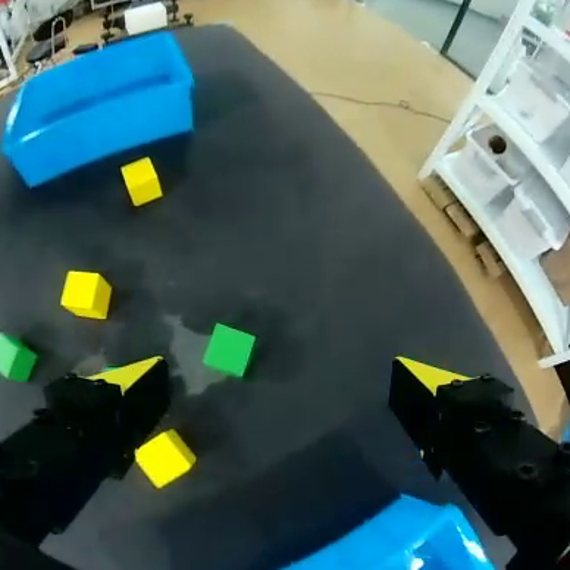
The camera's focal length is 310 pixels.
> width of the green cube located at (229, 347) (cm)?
Roughly 3.1cm
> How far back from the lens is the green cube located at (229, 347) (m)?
Roughly 0.203m
